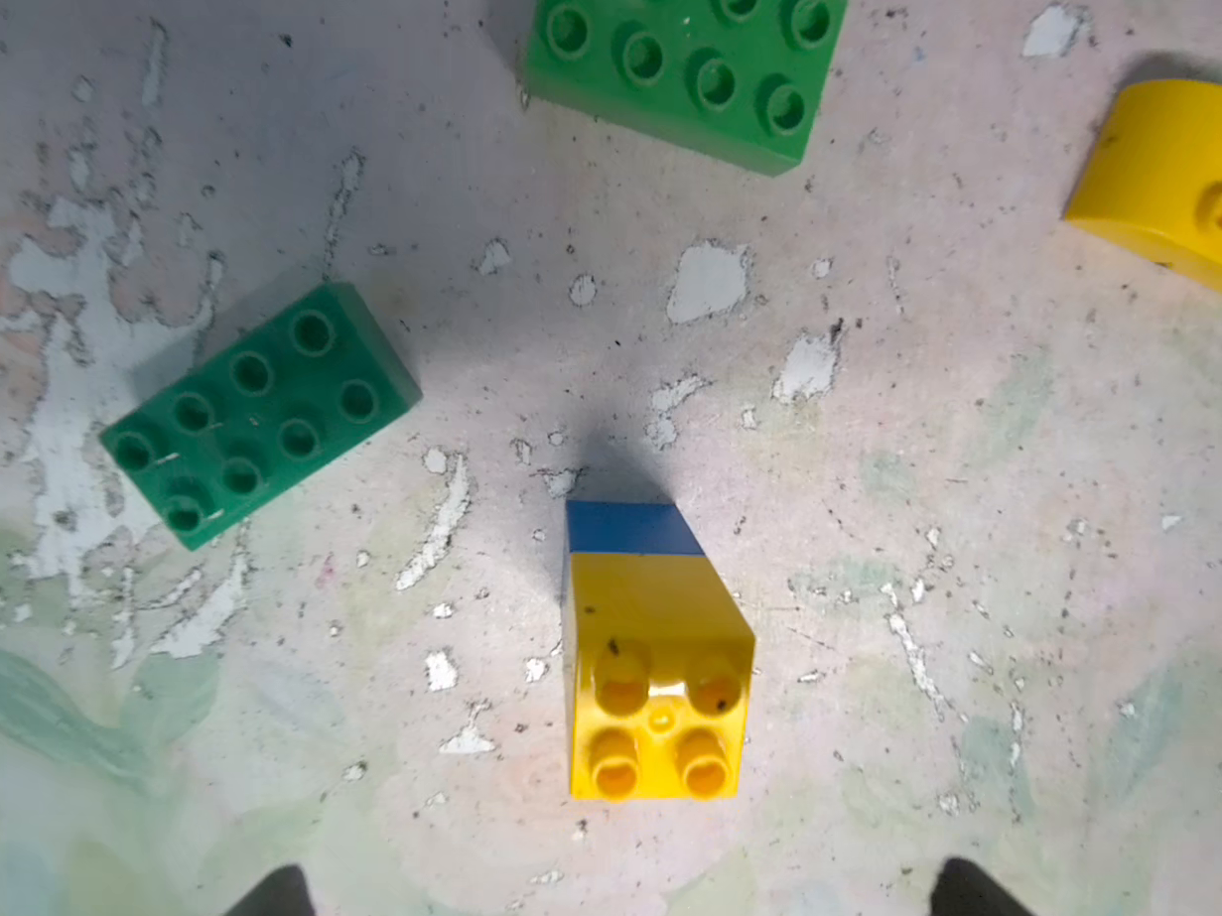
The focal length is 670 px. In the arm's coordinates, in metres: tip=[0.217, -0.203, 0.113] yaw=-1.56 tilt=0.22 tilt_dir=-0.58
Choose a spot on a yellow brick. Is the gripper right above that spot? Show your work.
Yellow brick: at (1208, 186)
Going straight down, the gripper lands at: (607, 770)
Offset right in the picture ≈ 0.151 m
Offset up in the picture ≈ 0.096 m
Picture right, in the arm's axes = (cos(yaw), sin(yaw)) = (cos(-1.56), sin(-1.56)) = (0.011, -1.000)
Picture up, in the arm's axes = (-sin(yaw), cos(yaw)) = (1.000, 0.011)
Move = offset right * picture right + offset up * picture up = 0.151 * (0.011, -1.000) + 0.096 * (1.000, 0.011) = (0.098, -0.150) m
New position = tip + move = (0.217, -0.203) + (0.098, -0.150) = (0.315, -0.353) m
Length of the move = sqrt(0.098^2 + (-0.150)^2) = 0.179 m
Lined up (within 0.02 m)? 0.179 >= 0.02, so no
